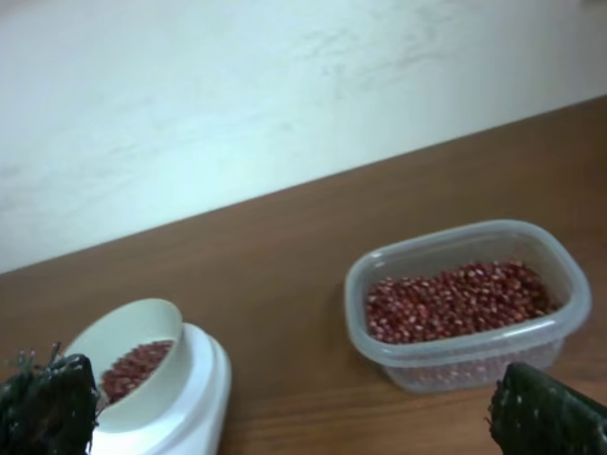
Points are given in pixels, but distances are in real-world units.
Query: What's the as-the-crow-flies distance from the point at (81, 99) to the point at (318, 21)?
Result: 0.363 meters
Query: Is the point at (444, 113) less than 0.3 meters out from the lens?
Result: No
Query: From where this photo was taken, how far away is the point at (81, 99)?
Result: 0.611 meters
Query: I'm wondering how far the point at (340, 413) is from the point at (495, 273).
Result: 0.169 meters
